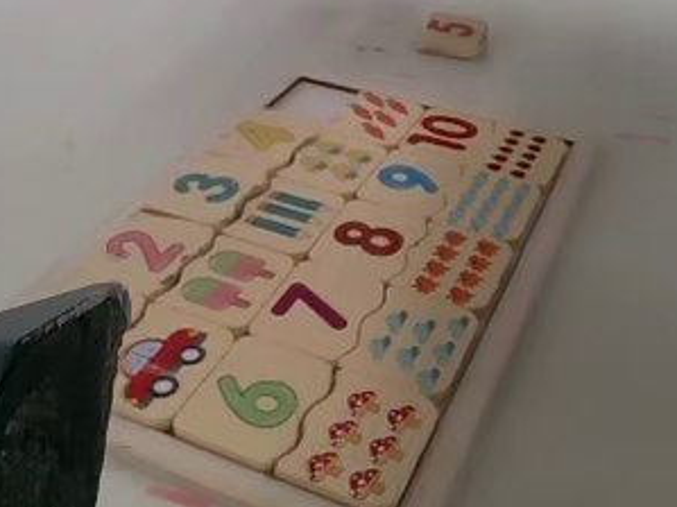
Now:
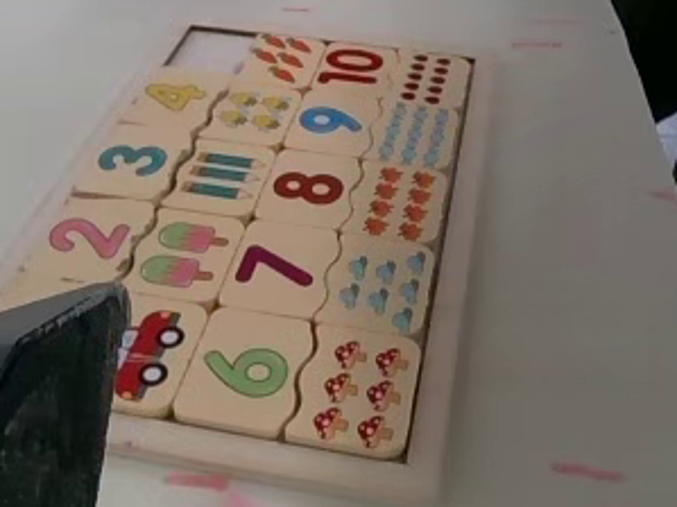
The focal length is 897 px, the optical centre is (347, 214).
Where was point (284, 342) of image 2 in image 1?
[300, 379]
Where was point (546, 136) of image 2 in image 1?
[633, 227]
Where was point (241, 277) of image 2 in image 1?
[277, 310]
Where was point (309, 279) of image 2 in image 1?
[343, 323]
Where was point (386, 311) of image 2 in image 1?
[412, 367]
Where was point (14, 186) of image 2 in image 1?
[93, 196]
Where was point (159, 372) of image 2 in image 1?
[170, 385]
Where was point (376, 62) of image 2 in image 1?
[471, 131]
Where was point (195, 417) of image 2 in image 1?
[193, 435]
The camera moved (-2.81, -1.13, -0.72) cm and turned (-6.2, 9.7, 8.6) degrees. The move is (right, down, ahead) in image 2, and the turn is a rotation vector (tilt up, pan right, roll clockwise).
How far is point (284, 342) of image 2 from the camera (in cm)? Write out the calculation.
In image 1: (300, 379)
Lens distortion: small
Corrected for the turn = (300, 379) rotated by (6.2, -9.7, -8.6) degrees = (166, 299)
Shift in x = 166 − 284 = -118 px
Pixels from centre = 166 − 347 = -181 px
Depth = (focal length × move right − pixels from centre × move ahead) ÷ shift = (897 × (-2.81) − (-181) × (-0.72)) ÷ (-118) = (-2520.57 − 130.32) ÷ (-118) = -2650.89 ÷ (-118) = 22.5 cm
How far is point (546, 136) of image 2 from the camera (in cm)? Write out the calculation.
In image 1: (633, 227)
Lens distortion: small
Corrected for the turn = (633, 227) rotated by (6.2, -9.7, -8.6) degrees = (466, 101)
Shift in x = 466 − 546 = -80 px
Pixels from centre = 466 − 347 = 119 px
Depth = (focal length × move right − pixels from centre × move ahead) ÷ shift = (897 × (-2.81) − 119 × (-0.72)) ÷ (-80) = (-2520.57 − (-85.68)) ÷ (-80) = -2434.89 ÷ (-80) = 30.4 cm
